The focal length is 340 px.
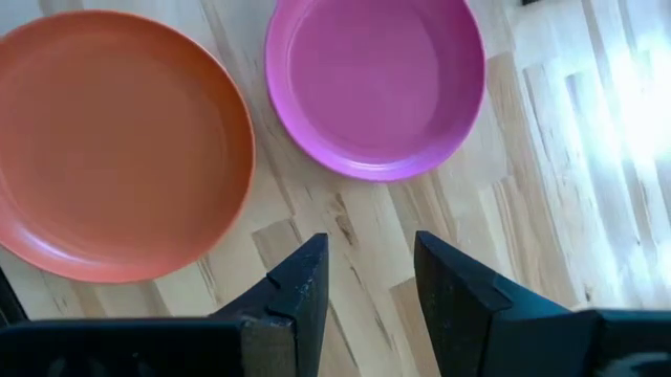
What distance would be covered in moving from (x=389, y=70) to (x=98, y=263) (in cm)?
29.3

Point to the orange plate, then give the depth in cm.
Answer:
[110,141], 26.9 cm

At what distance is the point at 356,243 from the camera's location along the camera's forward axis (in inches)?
12.73

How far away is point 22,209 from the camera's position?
0.830 ft

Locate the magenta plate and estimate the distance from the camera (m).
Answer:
(374, 85), 0.313 m

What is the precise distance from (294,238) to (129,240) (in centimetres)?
13.4

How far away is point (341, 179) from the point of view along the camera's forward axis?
31.6 centimetres

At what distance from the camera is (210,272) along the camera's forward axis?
0.974ft

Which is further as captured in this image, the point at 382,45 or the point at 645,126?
the point at 645,126

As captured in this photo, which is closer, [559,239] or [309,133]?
[309,133]

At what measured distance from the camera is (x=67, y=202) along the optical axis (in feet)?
0.867

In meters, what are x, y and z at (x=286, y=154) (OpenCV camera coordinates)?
(-0.049, -0.031, 0.304)

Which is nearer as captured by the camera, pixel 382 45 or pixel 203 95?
pixel 203 95

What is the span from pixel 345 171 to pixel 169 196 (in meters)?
0.148

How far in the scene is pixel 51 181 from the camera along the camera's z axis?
261 mm

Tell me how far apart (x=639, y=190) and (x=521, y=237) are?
0.161 metres

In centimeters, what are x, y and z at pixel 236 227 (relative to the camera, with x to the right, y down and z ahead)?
(-9.3, 3.4, 29.9)

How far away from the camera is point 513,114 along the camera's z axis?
0.348 m

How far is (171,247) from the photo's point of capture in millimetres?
279
